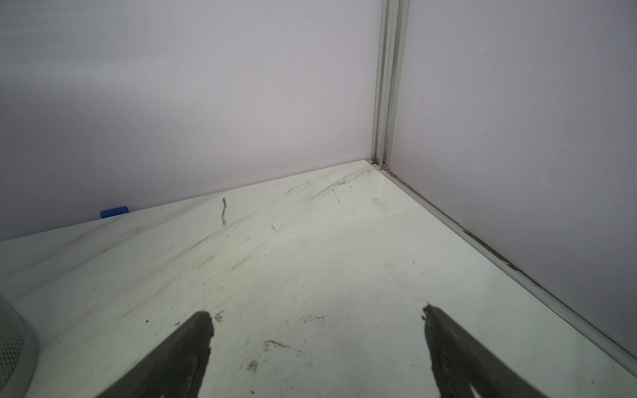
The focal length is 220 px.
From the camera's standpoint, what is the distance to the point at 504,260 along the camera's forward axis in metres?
0.30

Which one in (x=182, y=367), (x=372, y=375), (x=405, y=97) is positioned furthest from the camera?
(x=405, y=97)

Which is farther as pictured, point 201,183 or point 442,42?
point 201,183

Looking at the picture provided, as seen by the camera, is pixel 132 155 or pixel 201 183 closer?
pixel 132 155

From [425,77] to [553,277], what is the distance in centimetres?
29.8

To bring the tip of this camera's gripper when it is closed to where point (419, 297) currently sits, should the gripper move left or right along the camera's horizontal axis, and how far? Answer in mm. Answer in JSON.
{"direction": "right", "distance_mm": 102}

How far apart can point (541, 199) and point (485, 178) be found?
63 millimetres

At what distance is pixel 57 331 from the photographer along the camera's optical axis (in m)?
0.21

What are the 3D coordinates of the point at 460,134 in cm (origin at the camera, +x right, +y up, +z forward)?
(21.0, 7.8, 32.2)

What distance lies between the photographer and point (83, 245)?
0.30 meters

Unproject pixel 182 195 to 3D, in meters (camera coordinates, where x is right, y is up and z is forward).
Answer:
(-0.241, -0.005, 0.408)

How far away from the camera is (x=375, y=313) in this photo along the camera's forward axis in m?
0.20

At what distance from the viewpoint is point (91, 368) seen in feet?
0.59

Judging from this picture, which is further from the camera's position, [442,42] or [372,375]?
[442,42]

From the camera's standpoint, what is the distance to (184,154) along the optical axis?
1.236 feet

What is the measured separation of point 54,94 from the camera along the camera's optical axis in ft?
0.95

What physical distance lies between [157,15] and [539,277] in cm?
56.7

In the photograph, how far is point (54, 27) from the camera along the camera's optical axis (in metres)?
0.27

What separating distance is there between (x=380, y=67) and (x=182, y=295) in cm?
44.5

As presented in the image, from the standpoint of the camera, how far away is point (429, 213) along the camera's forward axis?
1.028ft

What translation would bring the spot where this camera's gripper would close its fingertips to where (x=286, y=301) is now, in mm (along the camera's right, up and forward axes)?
(-27, -50, 124)

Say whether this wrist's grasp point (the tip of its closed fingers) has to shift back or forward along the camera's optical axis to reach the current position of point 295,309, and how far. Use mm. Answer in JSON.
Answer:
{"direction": "forward", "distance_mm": 117}

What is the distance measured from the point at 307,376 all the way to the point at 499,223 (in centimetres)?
29.7

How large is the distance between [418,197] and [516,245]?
14.3 cm

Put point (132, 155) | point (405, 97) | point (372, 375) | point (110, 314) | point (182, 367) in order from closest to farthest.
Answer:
1. point (182, 367)
2. point (372, 375)
3. point (110, 314)
4. point (132, 155)
5. point (405, 97)

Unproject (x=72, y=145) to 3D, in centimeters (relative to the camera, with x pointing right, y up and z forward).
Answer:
(-35.0, 6.3, 32.0)

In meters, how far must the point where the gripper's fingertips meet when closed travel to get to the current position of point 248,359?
0.13
